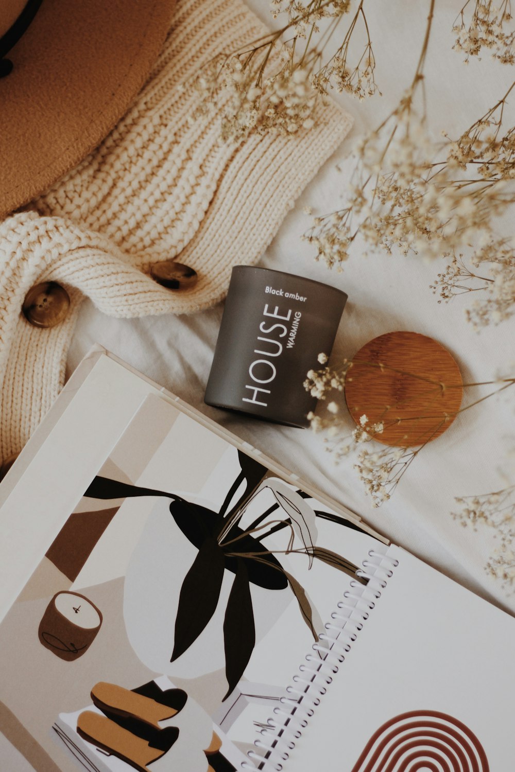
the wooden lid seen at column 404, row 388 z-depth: 54cm
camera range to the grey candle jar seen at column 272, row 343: 52cm
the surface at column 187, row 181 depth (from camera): 57cm
